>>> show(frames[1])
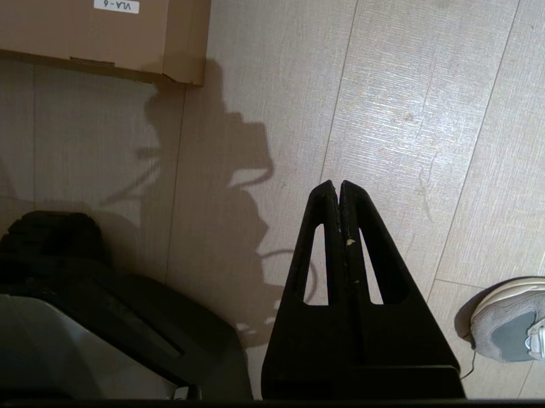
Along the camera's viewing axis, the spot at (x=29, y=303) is 326 mm out.
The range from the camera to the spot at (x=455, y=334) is 539 mm.
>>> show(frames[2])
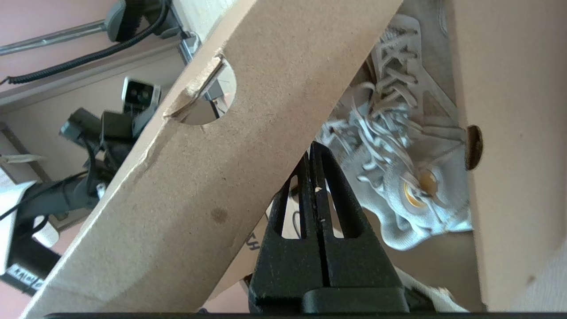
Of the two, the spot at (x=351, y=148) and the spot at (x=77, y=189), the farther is the spot at (x=77, y=189).
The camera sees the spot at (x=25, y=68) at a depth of 710 mm.
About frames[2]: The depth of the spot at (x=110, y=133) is 431 mm.
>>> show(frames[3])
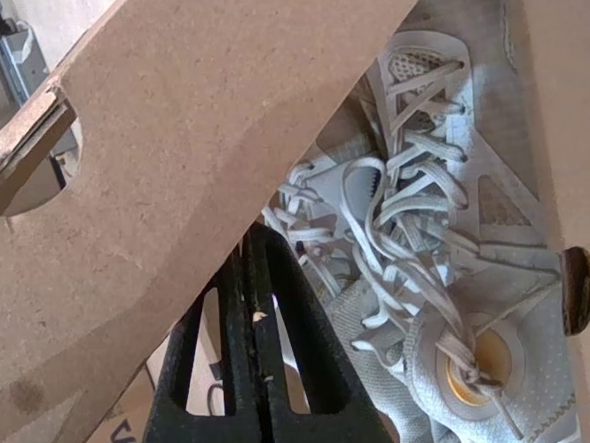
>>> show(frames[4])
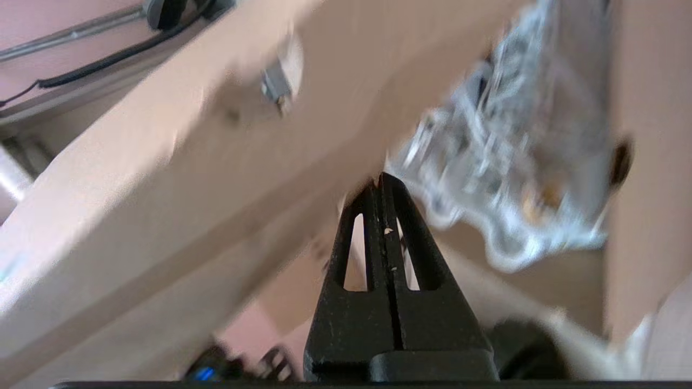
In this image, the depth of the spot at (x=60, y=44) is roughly 726 mm.
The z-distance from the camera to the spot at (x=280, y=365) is 726 mm.
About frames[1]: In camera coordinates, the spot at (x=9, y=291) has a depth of 329 mm.
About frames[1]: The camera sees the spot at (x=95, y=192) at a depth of 533 mm.
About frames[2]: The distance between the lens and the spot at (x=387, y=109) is 250 mm.
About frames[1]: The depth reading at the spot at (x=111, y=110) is 496 mm.
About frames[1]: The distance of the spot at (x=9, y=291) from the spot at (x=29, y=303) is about 20 mm.
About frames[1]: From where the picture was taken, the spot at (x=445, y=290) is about 519 mm away.
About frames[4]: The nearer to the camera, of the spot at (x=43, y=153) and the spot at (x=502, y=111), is the spot at (x=502, y=111).
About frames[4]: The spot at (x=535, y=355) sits 501 mm from the camera.
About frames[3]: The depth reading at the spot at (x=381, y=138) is 268 mm.
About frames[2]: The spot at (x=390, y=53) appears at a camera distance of 238 mm.
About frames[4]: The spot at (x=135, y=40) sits 775 mm from the camera.
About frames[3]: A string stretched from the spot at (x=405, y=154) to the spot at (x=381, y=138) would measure 13 mm.
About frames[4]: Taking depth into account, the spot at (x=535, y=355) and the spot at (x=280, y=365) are 486 mm apart.
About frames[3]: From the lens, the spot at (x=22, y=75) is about 852 mm away.
